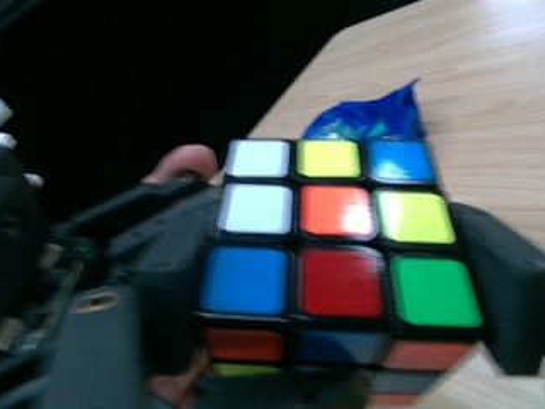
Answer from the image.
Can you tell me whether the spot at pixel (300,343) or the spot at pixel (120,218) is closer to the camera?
The nearer one is the spot at pixel (300,343).

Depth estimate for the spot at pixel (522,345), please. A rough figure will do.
Estimated at 62 mm.

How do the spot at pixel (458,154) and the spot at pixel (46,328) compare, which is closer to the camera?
It looks like the spot at pixel (46,328) is nearer.

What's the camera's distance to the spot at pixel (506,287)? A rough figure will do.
Depth: 62 mm.

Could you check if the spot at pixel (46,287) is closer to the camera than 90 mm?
No

